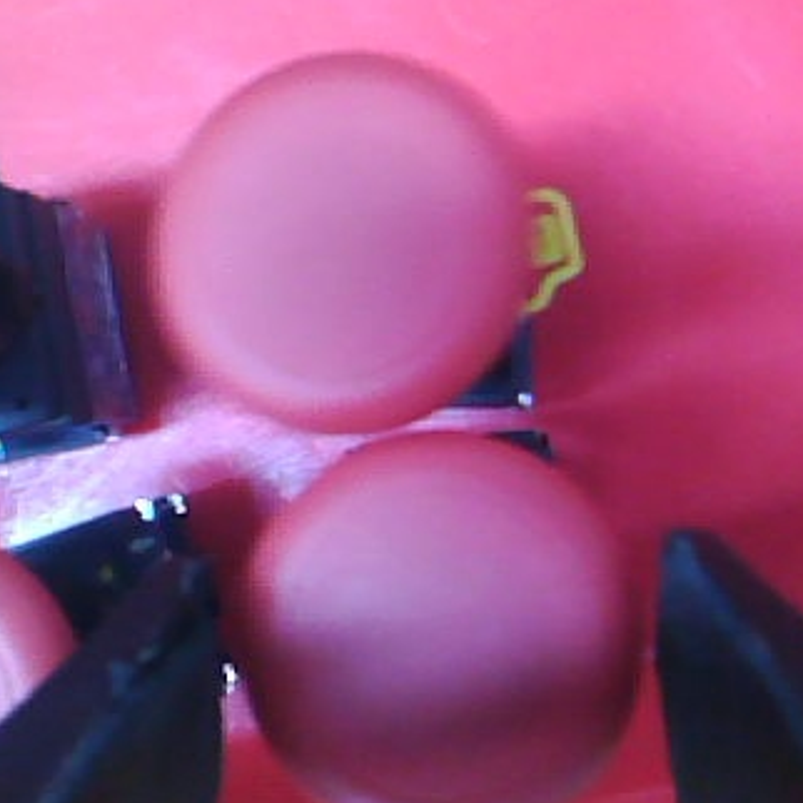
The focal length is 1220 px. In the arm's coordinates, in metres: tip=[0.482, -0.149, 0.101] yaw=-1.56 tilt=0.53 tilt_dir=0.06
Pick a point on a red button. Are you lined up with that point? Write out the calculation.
Red button: pixel (447, 634)
Going straight down, the gripper lands at: (455, 642)
Offset right in the picture: about 0.000 m
Offset up in the picture: about 0.001 m
Picture right, in the arm's axes = (cos(yaw), sin(yaw)) = (cos(-1.56), sin(-1.56)) = (0.011, -1.000)
Picture up, in the arm's axes = (-sin(yaw), cos(yaw)) = (1.000, 0.011)
Move = offset right * picture right + offset up * picture up = 0.000 * (0.011, -1.000) + 0.001 * (1.000, 0.011) = (0.001, 0.000) m
Goal = tip + move = (0.482, -0.149) + (0.001, 0.000) = (0.483, -0.149) m
Length of the move = sqrt(0.001^2 + 0.000^2) = 0.001 m
Lined up (within 0.02 m)? 0.001 < 0.02, so yes
